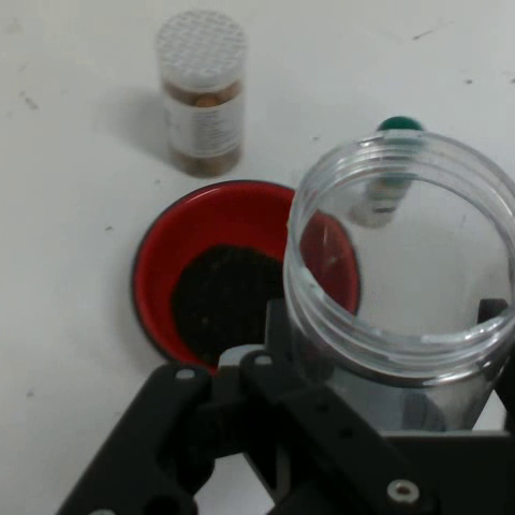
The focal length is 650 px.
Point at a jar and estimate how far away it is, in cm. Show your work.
Location: (201, 43)
Opposite edges: (162, 92), (243, 92)
Size in the image = 243 - 162 = 81 px
True size ~ 5.8 cm
Depth = focal length * true size / size in the image = 650 * 5.8 / 81 = 46.5 cm
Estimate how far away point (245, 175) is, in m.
0.55
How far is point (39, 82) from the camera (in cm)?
57.7
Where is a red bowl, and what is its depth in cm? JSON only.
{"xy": [244, 214], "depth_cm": 48.3}
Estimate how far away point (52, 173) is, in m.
0.53
